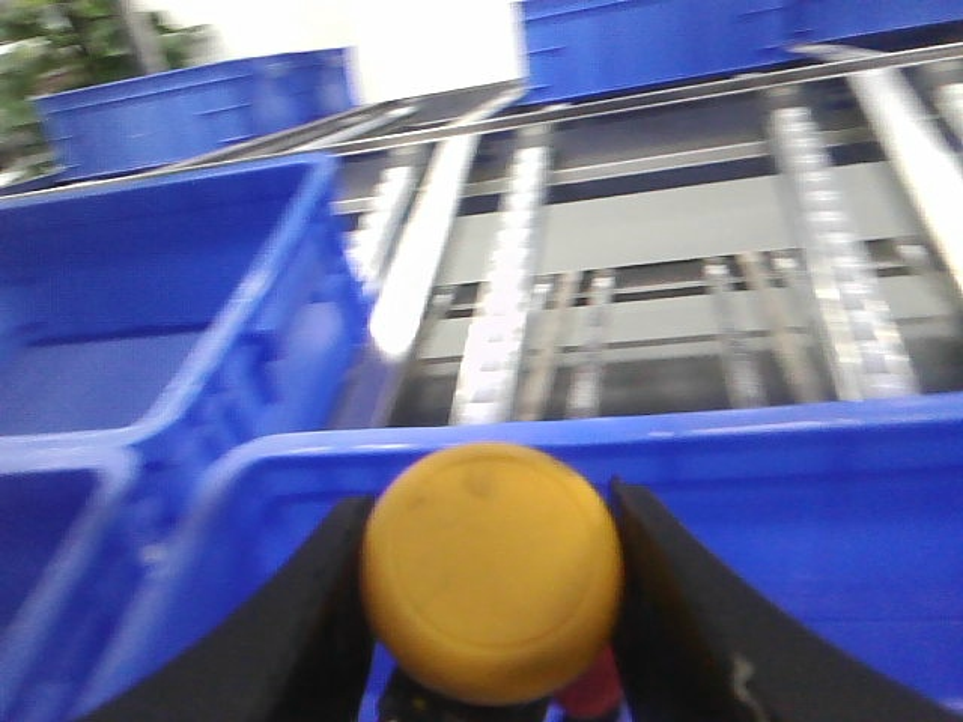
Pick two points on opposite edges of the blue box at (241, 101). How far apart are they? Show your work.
Actual size ≈ 66.9 cm
Opposite edges: (49, 141), (347, 80)
Size in pixels = √((347 - 49)² + (141 - 80)²) = 304 px
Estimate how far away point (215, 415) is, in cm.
44.3
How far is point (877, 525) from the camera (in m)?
0.345
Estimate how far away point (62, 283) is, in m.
0.754
